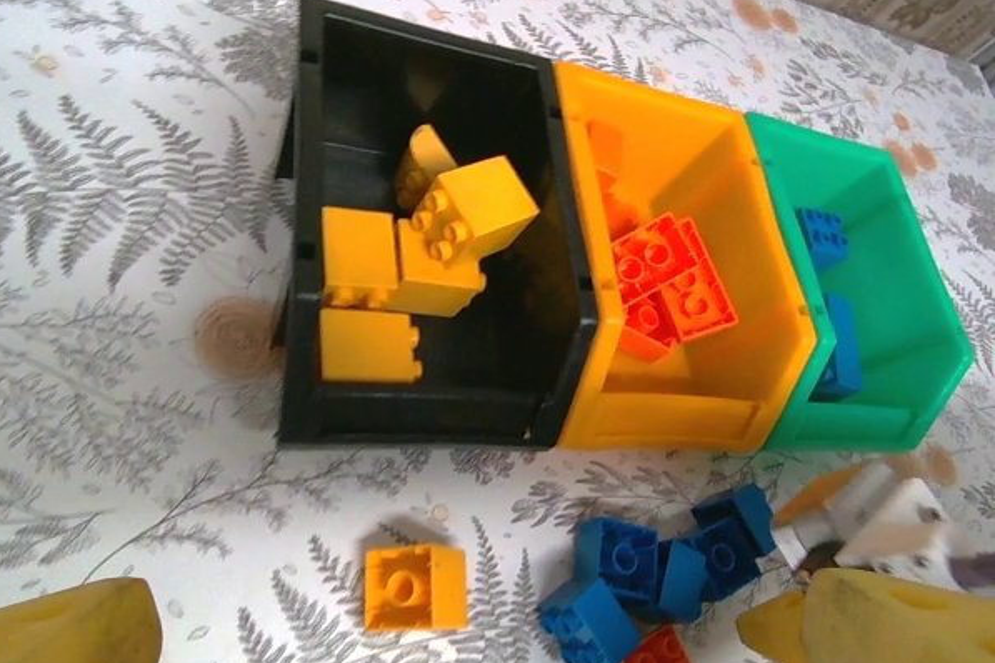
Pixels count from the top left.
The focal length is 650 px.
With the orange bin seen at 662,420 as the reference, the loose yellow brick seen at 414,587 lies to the left in the picture.
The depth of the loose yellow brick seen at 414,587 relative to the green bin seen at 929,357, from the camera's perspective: closer.
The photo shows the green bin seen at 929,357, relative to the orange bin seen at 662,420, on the right.
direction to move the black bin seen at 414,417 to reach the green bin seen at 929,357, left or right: right
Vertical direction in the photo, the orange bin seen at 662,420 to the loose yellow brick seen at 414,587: down.
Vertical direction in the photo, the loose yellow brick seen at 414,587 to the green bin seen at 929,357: up.
